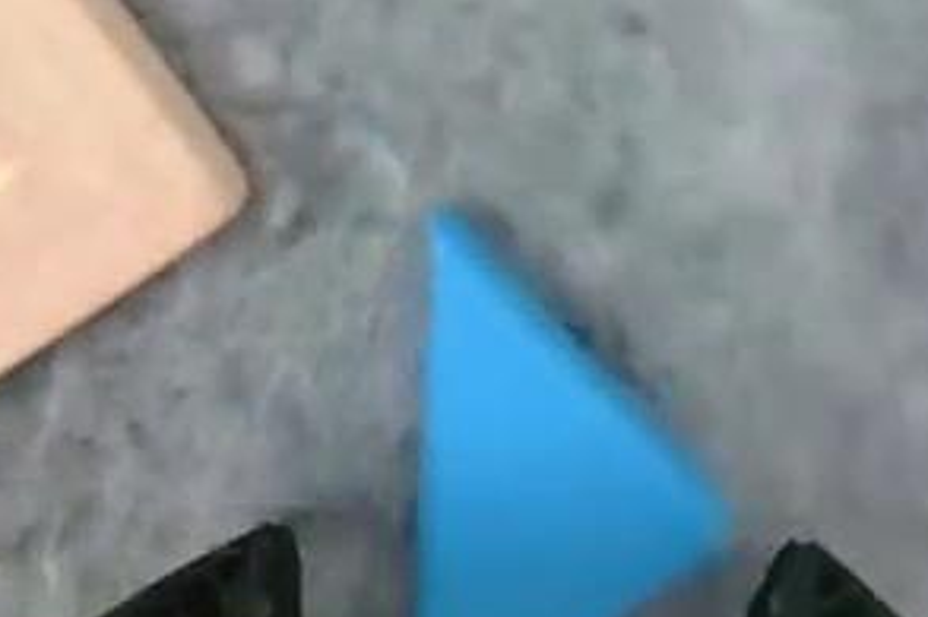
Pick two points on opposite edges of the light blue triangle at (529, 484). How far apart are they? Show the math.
True size ≈ 2.5 cm
Opposite edges: (417, 482), (718, 488)
Size in pixels = sqrt((718 - 417)^2 + (488 - 482)^2) = 301 px
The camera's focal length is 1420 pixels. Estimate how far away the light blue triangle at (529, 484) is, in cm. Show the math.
Depth = focal length * true size / size in pixels = 1420 * 2.5 / 301 = 11.8 cm
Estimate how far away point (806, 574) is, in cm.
11.9
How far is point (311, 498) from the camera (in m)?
0.122
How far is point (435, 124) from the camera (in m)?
0.109
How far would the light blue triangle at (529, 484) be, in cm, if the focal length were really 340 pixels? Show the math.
Depth = focal length * true size / size in pixels = 340 * 2.5 / 301 = 2.8 cm
